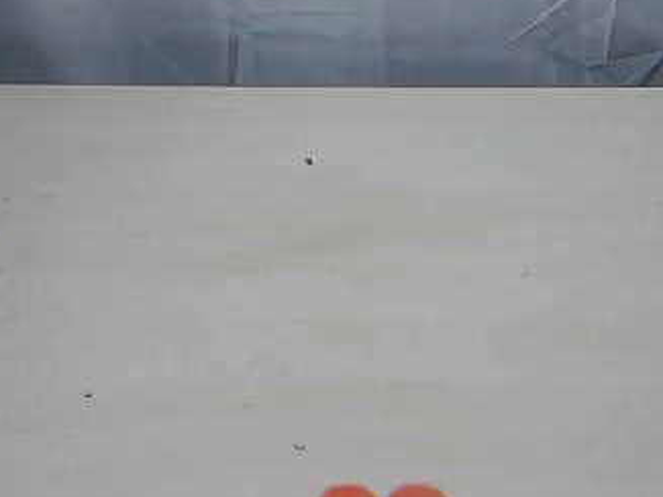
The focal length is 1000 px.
The straight-line distance between the counter near 231,322 and the spot at 374,247 is 9.2cm.
In camera coordinates, the spot at 137,94 has a depth of 68.2cm.
The direct distance between the spot at 225,261 and the spot at 137,94 works out to 22.7cm.
The counter near 231,322 is at a depth of 45.3cm.
The distance from the camera to the spot at 194,33 exceeds that to the spot at 3,426 by 33.3cm.
The distance separating the spot at 3,426 and the spot at 194,33 is roughly 40.2cm.
The z-distance from the camera to the spot at 368,369 is 42.1cm.
